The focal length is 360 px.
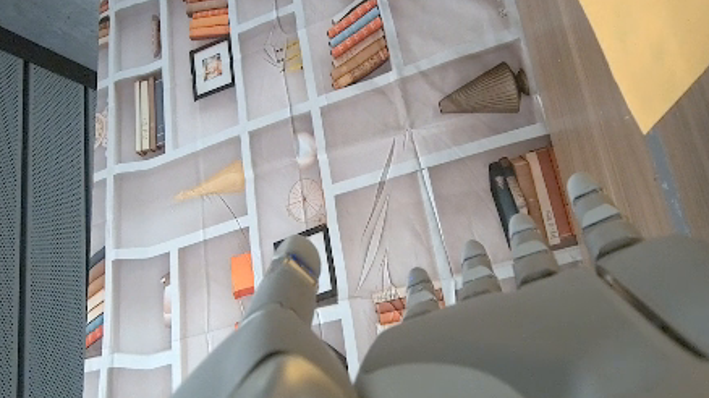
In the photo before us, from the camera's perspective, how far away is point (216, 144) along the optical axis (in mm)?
673

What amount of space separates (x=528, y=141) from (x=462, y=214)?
133 millimetres

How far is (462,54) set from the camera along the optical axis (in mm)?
539

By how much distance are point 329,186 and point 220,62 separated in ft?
1.087

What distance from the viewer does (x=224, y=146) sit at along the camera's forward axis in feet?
2.185

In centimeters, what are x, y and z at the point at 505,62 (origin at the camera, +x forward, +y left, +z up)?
(51.2, -22.6, 18.7)

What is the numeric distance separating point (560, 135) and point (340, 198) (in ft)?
1.045

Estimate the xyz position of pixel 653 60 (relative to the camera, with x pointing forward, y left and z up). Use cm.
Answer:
(20.2, -18.5, 7.9)

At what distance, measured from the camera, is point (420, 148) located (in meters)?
0.533

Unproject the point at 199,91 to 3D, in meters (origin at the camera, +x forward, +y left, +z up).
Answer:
(0.716, 0.283, 0.185)

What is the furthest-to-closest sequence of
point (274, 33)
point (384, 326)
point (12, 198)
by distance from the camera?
point (12, 198)
point (274, 33)
point (384, 326)

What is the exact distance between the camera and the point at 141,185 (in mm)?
718

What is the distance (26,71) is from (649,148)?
5.751ft

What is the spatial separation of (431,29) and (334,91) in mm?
181

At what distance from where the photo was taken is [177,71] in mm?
749

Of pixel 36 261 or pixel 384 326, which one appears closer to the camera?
pixel 384 326

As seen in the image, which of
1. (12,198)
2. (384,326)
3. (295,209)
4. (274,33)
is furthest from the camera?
(12,198)

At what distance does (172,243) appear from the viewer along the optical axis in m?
0.661

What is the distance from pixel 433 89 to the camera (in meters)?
0.545

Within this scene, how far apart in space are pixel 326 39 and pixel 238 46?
0.179m

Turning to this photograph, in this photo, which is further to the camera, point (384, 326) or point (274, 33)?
point (274, 33)

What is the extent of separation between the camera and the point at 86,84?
1505mm

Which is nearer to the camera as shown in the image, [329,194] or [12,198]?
[329,194]
